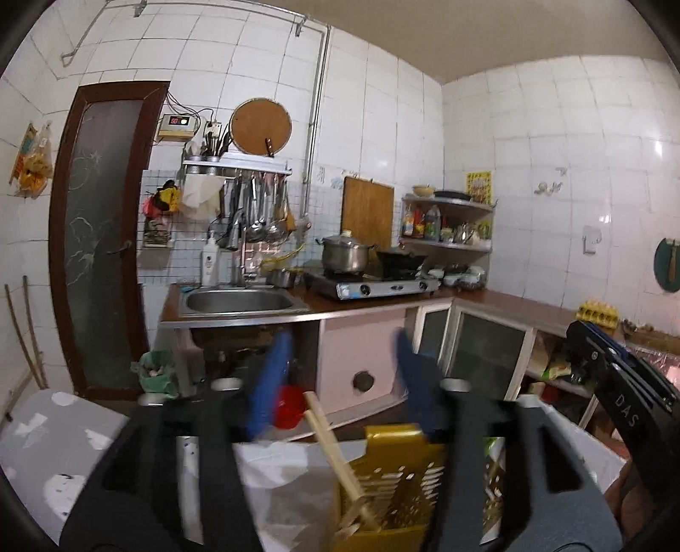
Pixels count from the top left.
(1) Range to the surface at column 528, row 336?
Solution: 1057 mm
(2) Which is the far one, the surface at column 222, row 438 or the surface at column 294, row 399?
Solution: the surface at column 294, row 399
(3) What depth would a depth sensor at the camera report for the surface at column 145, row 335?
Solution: 1123 mm
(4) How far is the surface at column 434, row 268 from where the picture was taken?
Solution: 2088 mm
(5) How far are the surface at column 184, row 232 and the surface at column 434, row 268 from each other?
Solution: 1841 mm
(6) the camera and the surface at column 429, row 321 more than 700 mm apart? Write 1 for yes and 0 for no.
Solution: 1
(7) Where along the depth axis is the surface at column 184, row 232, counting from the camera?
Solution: 1179 mm
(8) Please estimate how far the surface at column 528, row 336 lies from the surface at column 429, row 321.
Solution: 581 mm
